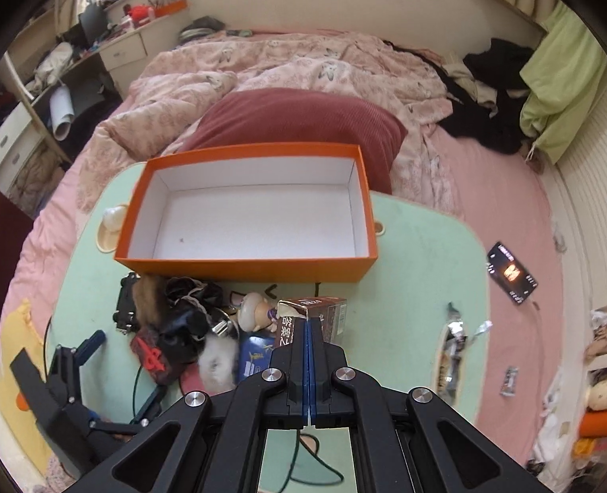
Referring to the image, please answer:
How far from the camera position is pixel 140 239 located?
226mm

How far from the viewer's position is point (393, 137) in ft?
1.19

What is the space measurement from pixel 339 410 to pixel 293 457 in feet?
0.60

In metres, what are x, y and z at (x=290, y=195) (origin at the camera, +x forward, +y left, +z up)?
(0.282, 0.016, 0.060)

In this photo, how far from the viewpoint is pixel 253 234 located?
26.3 cm

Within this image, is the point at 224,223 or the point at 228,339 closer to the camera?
the point at 228,339

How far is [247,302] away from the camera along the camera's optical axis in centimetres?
20.1

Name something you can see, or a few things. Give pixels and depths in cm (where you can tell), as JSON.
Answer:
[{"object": "phone", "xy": [512, 274], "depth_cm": 39.5}, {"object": "thin brown booklet", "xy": [319, 313]}, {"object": "pink quilt", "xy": [306, 71], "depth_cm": 51.2}, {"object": "small doll", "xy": [254, 310], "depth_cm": 19.9}, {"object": "empty orange box", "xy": [246, 266], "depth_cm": 19.3}, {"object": "dark red pillow", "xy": [302, 119], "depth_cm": 28.7}]

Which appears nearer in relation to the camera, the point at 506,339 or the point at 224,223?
the point at 224,223

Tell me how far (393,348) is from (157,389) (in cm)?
23.9

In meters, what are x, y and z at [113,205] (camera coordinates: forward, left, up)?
(0.288, 0.290, 0.067)

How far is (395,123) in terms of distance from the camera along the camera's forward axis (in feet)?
1.31

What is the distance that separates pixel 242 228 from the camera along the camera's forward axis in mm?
266

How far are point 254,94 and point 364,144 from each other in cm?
21.4

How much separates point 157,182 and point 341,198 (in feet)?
0.73

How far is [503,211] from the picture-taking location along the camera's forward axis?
507 mm

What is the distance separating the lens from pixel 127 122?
426 mm

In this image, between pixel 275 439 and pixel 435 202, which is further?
pixel 435 202
